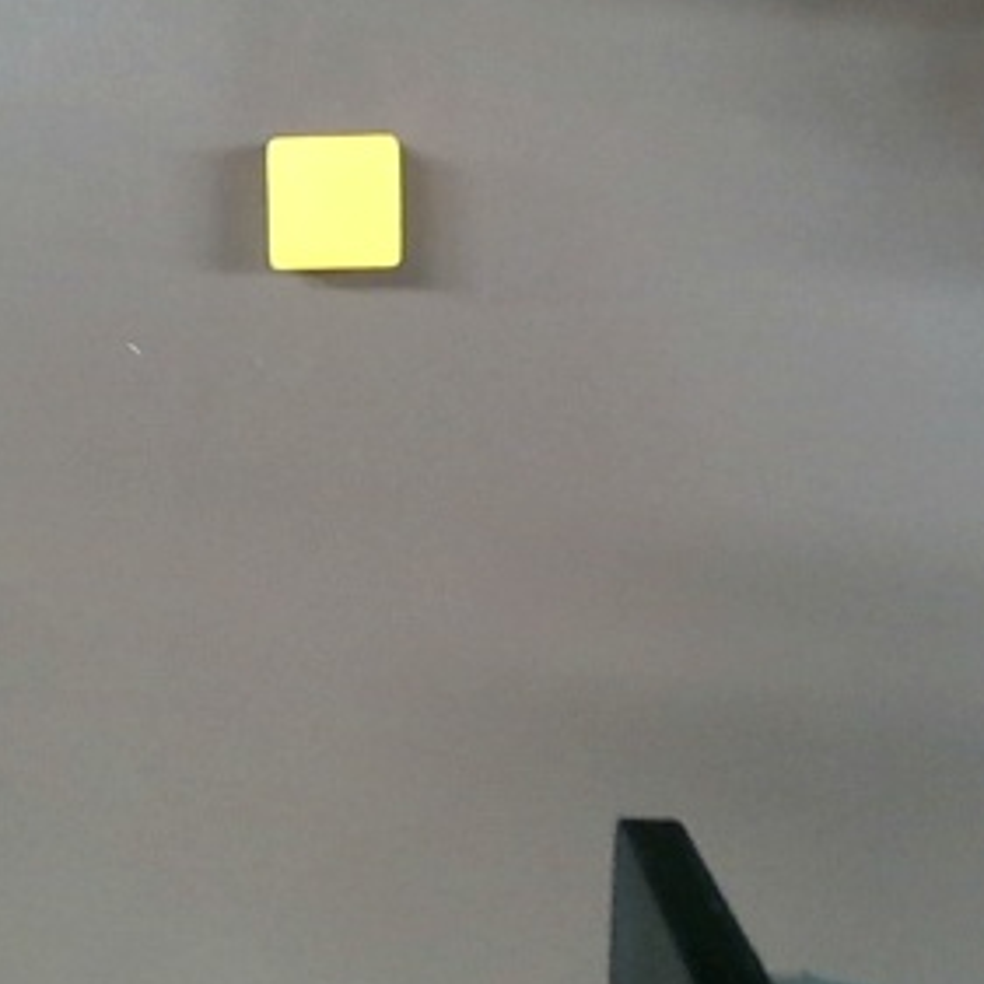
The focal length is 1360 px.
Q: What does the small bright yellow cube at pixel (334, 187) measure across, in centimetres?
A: 5.0 cm.
